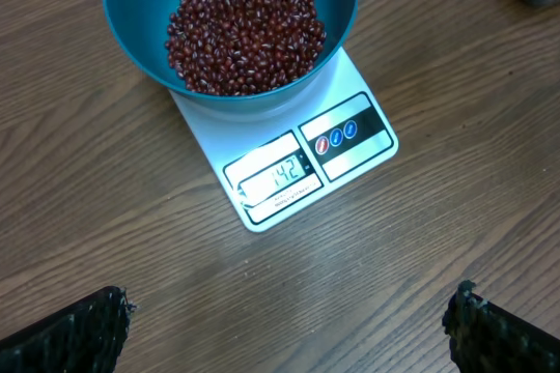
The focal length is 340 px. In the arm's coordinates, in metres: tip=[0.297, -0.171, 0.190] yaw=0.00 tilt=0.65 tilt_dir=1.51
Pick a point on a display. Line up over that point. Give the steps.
Display: pixel (278, 176)
Spot straight below the gripper: (281, 271)
Gap right in the picture ≈ -0.004 m
Gap up in the picture ≈ 0.079 m
Picture right, in the arm's axes = (cos(yaw), sin(yaw)) = (cos(0.00), sin(0.00)) = (1.000, 0.000)
Picture up, in the arm's axes = (-sin(yaw), cos(yaw)) = (0.000, 1.000)
Move = gap right × picture right + gap up × picture up = -0.004 × (1.000, 0.000) + 0.079 × (0.000, 1.000) = (-0.004, 0.079) m
Target = tip + move = (0.297, -0.171) + (-0.004, 0.079) = (0.293, -0.092) m
Length of the move = √((-0.004)² + 0.079²) = 0.079 m
Lined up already (within 0.02 m)? 0.079 ≥ 0.02, so no
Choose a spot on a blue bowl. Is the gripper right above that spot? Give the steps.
Blue bowl: pixel (138, 17)
Spot straight below the gripper: (281, 271)
Gap right in the picture ≈ -0.109 m
Gap up in the picture ≈ 0.185 m
Picture right, in the arm's axes = (cos(yaw), sin(yaw)) = (cos(0.00), sin(0.00)) = (1.000, 0.000)
Picture up, in the arm's axes = (-sin(yaw), cos(yaw)) = (0.000, 1.000)
Move = gap right × picture right + gap up × picture up = -0.109 × (1.000, 0.000) + 0.185 × (0.000, 1.000) = (-0.109, 0.185) m
Target = tip + move = (0.297, -0.171) + (-0.109, 0.185) = (0.188, 0.014) m
Length of the move = √((-0.109)² + 0.185²) = 0.215 m
Lined up (within 0.02 m)? 0.215 ≥ 0.02, so no
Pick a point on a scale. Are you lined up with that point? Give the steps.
Scale: pixel (285, 151)
Spot straight below the gripper: (281, 271)
Gap right in the picture ≈ 0.002 m
Gap up in the picture ≈ 0.100 m
Picture right, in the arm's axes = (cos(yaw), sin(yaw)) = (cos(0.00), sin(0.00)) = (1.000, 0.000)
Picture up, in the arm's axes = (-sin(yaw), cos(yaw)) = (0.000, 1.000)
Move = gap right × picture right + gap up × picture up = 0.002 × (1.000, 0.000) + 0.100 × (0.000, 1.000) = (0.002, 0.100) m
Target = tip + move = (0.297, -0.171) + (0.002, 0.100) = (0.299, -0.071) m
Length of the move = √(0.002² + 0.100²) = 0.100 m
Lined up (within 0.02 m)? 0.100 ≥ 0.02, so no
